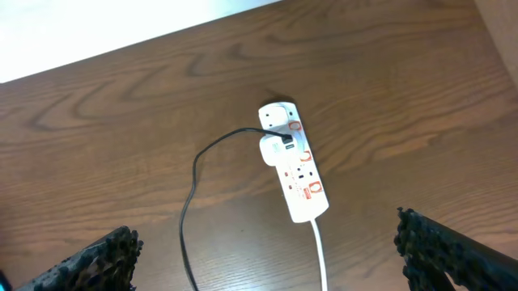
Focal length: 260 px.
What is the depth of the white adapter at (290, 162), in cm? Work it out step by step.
True size ≈ 20.7 cm
Opposite edges: (270, 104), (310, 221)
Size in pixels = √((310 - 270)² + (221 - 104)²) = 124 px
Depth = focal length × true size / size in pixels = 260 × 20.7 / 124 = 43.4 cm
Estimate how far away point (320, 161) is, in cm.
46.7
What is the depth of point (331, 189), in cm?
45.8
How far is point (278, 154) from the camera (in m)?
0.417
